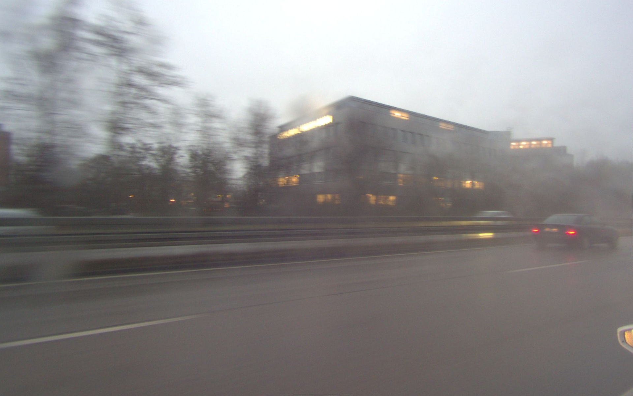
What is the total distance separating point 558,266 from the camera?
27.3ft

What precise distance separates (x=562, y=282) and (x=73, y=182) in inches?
1029

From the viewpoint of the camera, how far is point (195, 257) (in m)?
8.39

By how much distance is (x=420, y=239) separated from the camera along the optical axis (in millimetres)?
14126

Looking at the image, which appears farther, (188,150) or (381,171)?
(381,171)

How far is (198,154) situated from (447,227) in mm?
28044

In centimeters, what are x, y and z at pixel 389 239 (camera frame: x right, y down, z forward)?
(290, 155, 1342)

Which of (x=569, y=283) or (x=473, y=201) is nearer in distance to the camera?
(x=569, y=283)

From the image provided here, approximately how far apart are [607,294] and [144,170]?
103 ft

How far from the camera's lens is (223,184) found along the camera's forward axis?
26.5 meters

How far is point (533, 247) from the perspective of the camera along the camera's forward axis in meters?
11.9

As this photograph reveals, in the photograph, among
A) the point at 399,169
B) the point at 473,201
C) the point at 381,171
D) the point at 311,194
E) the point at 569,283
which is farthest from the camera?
the point at 399,169

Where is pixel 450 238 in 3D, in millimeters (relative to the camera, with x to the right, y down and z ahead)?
(5774, 1595, 14245)

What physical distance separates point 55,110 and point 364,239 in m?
28.5

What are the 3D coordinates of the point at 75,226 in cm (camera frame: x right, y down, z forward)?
(-582, 60, 775)

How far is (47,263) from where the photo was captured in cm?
701

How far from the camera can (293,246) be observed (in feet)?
32.6

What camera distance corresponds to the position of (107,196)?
77.6ft

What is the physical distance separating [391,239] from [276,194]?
1705 cm

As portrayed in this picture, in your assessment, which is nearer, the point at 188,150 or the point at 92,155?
the point at 92,155

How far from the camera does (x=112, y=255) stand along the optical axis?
27.1ft

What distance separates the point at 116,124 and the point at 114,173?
6.46m

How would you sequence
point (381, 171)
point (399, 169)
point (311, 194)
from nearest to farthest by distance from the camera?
point (311, 194)
point (381, 171)
point (399, 169)
